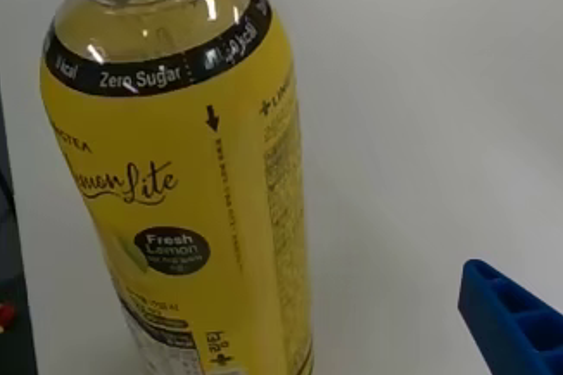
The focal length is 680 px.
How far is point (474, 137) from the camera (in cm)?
34.3
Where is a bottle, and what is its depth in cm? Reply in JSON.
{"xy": [173, 102], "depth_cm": 14.4}
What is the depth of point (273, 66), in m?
0.155
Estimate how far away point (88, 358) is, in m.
0.273
